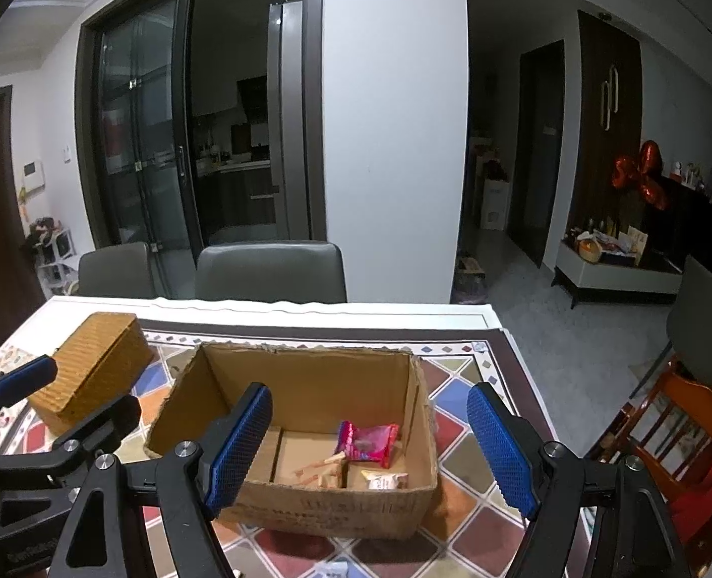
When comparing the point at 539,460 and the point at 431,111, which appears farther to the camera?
the point at 431,111

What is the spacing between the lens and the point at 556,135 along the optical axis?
1.976 meters

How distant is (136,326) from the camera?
0.460 meters

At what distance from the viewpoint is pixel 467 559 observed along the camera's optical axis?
213mm

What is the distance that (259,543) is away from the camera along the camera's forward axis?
0.778 feet

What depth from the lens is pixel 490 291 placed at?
213.3 cm

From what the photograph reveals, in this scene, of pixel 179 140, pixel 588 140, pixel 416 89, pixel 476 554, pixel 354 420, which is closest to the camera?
pixel 476 554

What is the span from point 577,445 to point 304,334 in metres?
1.283

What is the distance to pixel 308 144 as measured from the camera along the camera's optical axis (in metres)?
1.189

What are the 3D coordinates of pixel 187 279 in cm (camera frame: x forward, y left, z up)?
(171.8, 103.5, 6.6)

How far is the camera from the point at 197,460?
2.72 inches

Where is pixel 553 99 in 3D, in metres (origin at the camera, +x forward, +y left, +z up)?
(1.899, -1.661, 1.660)

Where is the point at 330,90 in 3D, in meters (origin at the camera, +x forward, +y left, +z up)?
(1.069, 0.110, 0.798)

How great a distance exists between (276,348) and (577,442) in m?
1.399

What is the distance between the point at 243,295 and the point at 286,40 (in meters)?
1.257

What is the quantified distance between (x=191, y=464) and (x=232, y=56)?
12.715ft

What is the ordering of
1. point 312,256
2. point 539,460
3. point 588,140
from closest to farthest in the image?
1. point 539,460
2. point 312,256
3. point 588,140

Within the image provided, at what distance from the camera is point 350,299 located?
153.4cm

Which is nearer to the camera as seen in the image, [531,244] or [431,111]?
[431,111]

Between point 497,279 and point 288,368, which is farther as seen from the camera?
point 497,279

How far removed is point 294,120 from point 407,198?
2.088ft

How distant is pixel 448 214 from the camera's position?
1.295 meters

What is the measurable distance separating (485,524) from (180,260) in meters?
1.897
